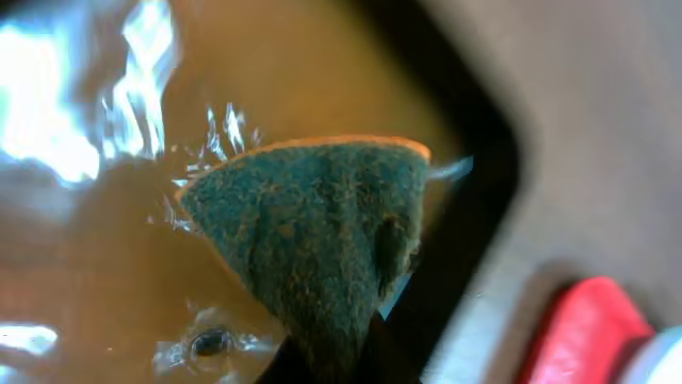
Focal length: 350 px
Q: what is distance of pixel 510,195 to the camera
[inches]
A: 6.2
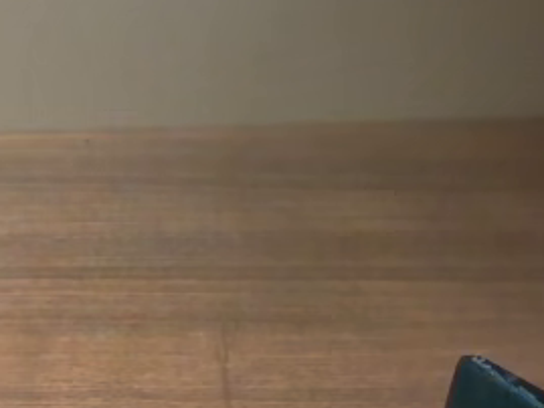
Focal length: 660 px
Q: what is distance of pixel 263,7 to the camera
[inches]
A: 22.7
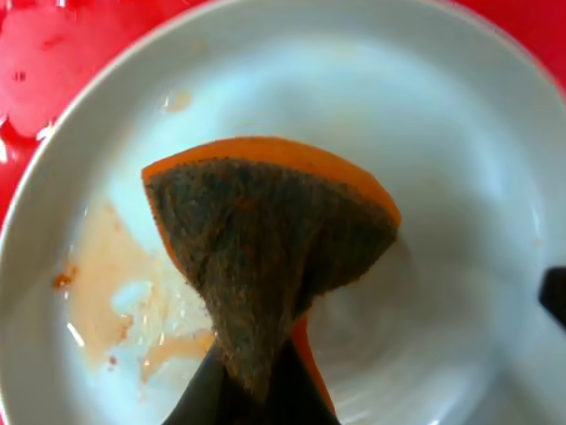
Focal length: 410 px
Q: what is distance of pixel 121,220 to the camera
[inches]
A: 4.6
